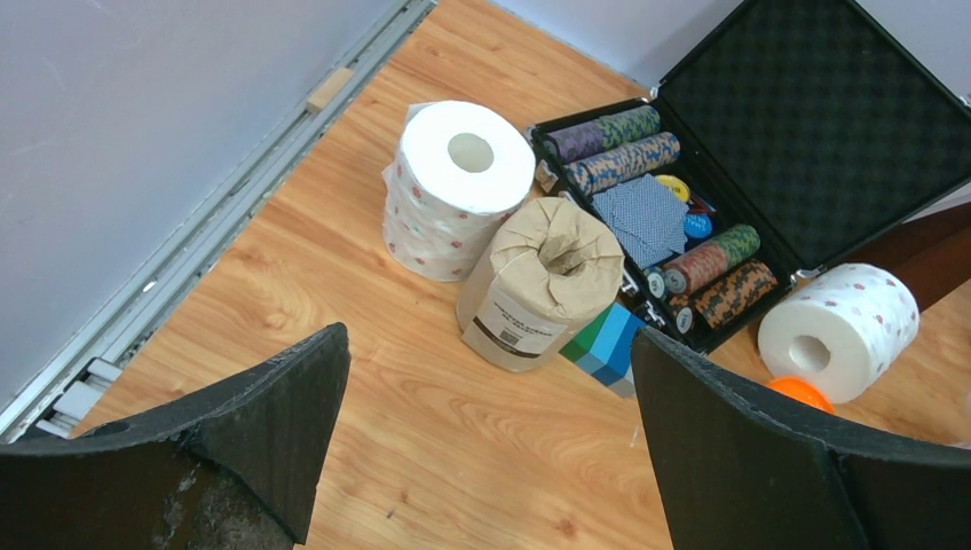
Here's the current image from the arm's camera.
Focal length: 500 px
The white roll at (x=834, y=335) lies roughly 0.45 metres from the fingertips.
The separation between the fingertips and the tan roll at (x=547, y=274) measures 0.21 metres.
